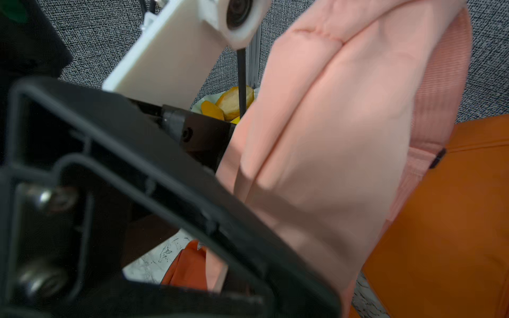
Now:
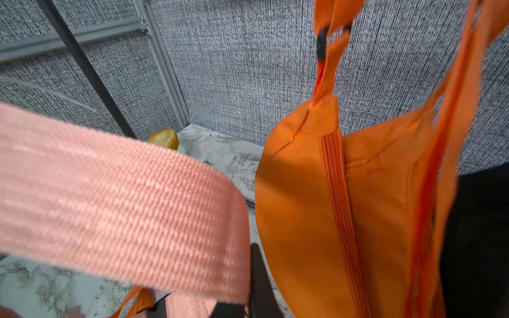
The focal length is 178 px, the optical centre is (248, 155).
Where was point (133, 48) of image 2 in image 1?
out of view
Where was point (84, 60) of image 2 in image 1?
out of view
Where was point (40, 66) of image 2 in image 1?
out of view
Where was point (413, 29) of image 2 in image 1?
out of view
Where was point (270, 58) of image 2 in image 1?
hidden
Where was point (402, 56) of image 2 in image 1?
out of view
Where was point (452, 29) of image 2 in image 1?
out of view
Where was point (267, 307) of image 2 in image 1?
on the gripper
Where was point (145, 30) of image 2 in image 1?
out of view
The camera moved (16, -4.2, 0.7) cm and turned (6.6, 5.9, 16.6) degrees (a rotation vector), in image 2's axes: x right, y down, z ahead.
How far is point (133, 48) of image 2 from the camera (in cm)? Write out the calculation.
Same point in image 1: out of view, so can't triangulate
Depth ≈ 63.5 cm
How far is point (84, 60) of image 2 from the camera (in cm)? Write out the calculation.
Same point in image 1: out of view, so can't triangulate
Depth ≈ 28.8 cm
